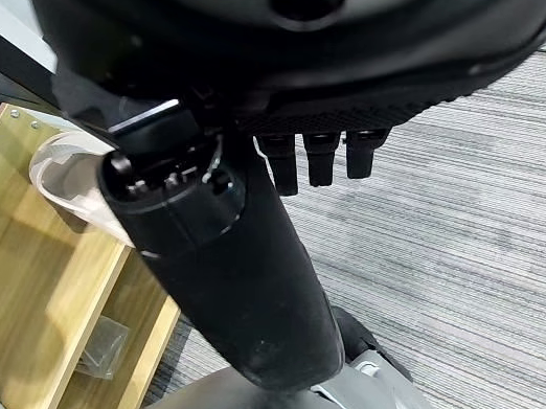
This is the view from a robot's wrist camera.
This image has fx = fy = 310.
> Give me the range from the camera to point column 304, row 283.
~81 millimeters
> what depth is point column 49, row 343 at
~403 millimeters
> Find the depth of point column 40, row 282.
~437 millimeters
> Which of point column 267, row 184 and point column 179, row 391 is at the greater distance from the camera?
Point column 179, row 391
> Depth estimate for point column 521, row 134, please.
~549 millimeters
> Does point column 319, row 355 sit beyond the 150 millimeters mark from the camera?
No
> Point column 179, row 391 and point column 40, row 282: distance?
~446 millimeters
